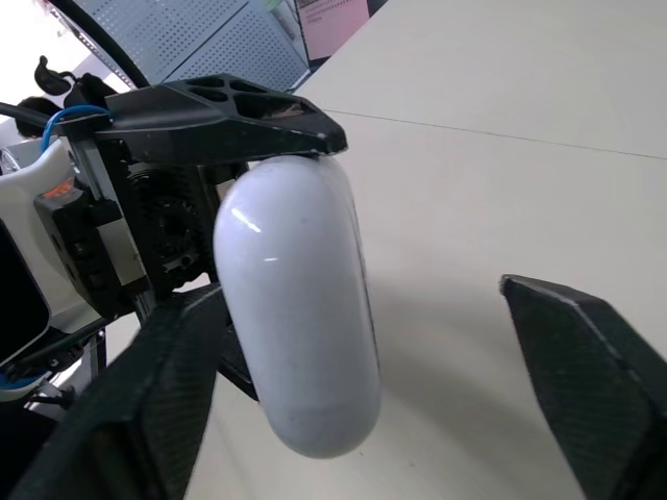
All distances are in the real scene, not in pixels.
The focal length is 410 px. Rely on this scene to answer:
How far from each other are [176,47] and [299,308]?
1074 millimetres

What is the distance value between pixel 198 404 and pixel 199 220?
0.06 metres

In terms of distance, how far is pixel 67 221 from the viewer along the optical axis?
11.0 cm

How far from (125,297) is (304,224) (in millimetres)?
88

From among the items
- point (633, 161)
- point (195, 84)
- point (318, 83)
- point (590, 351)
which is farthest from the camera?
point (318, 83)

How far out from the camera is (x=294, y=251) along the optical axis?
0.220 feet

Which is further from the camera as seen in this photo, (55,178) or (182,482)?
(55,178)

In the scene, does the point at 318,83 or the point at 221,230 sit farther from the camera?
the point at 318,83

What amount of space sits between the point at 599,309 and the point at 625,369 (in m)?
0.01

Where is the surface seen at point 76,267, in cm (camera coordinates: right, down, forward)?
(-7.5, 0.4, 11.5)

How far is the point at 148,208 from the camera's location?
4.59 inches

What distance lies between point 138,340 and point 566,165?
0.865ft

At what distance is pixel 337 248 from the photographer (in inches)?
2.75

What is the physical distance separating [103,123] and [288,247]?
2.68 inches

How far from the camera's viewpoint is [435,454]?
185 mm

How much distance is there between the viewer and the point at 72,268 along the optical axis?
0.12 m

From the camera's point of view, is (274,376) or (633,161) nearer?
(274,376)

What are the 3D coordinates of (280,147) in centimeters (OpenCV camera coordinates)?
(-1.0, -2.0, 7.6)

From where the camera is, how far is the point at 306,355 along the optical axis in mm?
72

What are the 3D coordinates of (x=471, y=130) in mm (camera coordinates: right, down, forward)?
(113, -101, 334)

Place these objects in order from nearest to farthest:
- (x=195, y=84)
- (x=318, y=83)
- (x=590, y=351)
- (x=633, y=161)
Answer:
(x=590, y=351) < (x=195, y=84) < (x=633, y=161) < (x=318, y=83)

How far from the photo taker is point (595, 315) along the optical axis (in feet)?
0.23

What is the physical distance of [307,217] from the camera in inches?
2.65
